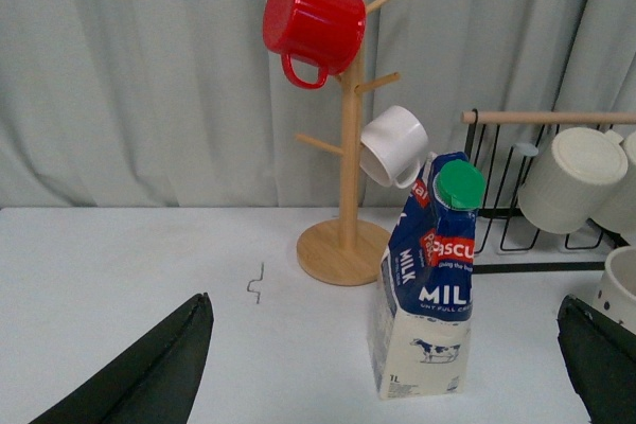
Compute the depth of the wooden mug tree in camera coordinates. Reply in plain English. Relative to the camera, the wooden mug tree sits at a depth of 526 mm.
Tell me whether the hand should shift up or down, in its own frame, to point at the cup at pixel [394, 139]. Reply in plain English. For pointing at the cup at pixel [394, 139], the required vertical shift in gripper coordinates is down.
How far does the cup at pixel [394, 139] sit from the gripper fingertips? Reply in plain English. Distance from the claw tips to the cup at pixel [394, 139] is estimated at 377 mm.
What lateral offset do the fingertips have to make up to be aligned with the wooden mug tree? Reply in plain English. Relative to the jaws, the side-to-side position of the wooden mug tree is 6 mm left.
